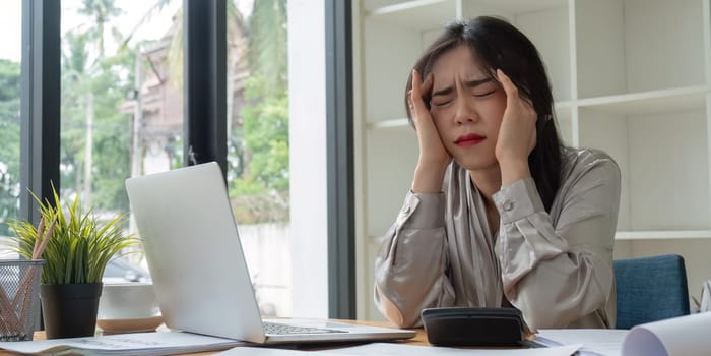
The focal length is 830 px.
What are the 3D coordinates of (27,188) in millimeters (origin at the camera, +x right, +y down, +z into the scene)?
(-772, 25, 1956)

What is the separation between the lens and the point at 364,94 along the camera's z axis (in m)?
3.02

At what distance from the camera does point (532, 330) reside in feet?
4.95

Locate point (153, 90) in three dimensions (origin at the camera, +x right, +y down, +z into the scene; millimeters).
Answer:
(-2412, -1051, 9930)

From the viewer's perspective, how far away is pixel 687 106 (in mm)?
2535

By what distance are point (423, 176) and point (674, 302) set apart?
575mm

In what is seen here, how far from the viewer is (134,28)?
10.6 metres

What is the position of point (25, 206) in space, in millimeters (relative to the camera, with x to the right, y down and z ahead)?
(-807, 71, 2033)

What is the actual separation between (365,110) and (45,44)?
1254 millimetres

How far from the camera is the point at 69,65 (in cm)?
975

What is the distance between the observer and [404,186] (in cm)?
311

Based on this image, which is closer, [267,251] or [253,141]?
[267,251]

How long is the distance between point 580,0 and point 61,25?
5.00ft

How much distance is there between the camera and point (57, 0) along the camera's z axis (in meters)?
2.09

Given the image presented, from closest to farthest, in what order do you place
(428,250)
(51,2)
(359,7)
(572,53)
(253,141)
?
1. (428,250)
2. (51,2)
3. (572,53)
4. (359,7)
5. (253,141)

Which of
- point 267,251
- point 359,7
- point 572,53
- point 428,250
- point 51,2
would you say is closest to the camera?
point 428,250

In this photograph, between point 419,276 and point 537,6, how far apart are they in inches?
58.7

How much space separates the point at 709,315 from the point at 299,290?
238 cm

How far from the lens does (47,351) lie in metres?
1.07

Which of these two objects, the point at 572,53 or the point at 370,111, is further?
the point at 370,111

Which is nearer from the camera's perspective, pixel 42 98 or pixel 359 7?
pixel 42 98

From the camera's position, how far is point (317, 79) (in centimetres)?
305

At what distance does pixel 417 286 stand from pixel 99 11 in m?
8.60
